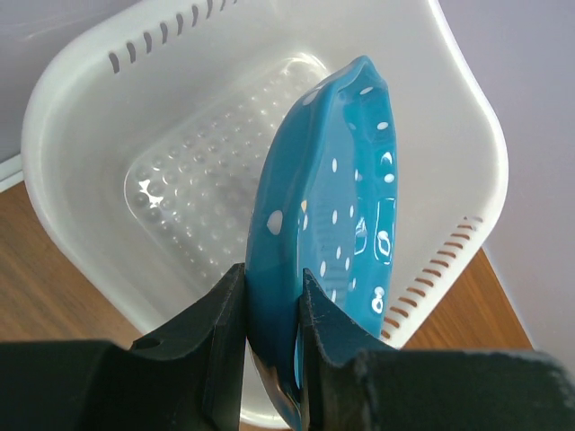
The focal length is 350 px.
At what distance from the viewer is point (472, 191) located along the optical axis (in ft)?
1.118

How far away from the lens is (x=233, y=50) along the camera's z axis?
0.311 m

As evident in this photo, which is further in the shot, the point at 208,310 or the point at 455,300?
the point at 455,300

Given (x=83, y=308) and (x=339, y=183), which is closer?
(x=339, y=183)

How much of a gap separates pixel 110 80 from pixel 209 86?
149 mm

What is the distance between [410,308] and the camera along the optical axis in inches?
11.08

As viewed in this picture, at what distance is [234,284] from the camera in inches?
4.73

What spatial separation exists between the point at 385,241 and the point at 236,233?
6.46 inches

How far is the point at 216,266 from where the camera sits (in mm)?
356

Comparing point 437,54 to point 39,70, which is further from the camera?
point 437,54

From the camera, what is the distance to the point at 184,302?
0.336 metres

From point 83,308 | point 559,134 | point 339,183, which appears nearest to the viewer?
point 339,183

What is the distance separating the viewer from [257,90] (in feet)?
1.245

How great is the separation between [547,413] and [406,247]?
1.062 ft

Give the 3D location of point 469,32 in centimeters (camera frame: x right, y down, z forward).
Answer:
(19.1, -20.2, 37.6)

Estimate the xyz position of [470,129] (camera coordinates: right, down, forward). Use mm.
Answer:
(173, -87, 339)

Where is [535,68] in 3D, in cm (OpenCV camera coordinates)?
(24.6, -15.2, 35.0)

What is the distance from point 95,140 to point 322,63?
10.21 inches

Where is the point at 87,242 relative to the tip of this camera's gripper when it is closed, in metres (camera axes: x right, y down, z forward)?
(-0.105, -0.011, 0.043)

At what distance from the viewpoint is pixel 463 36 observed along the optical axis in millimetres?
382

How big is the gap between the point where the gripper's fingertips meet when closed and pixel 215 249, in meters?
0.220

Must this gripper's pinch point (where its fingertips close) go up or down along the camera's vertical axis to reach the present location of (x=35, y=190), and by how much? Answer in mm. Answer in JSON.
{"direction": "up", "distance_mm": 38}

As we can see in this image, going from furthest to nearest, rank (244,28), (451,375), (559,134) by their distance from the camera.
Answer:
(559,134), (244,28), (451,375)

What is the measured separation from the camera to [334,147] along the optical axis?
199mm

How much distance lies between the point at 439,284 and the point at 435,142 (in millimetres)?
162

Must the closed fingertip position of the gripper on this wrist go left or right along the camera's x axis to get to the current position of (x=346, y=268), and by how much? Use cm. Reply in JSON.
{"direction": "right", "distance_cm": 4.2}

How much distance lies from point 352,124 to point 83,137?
0.560 ft
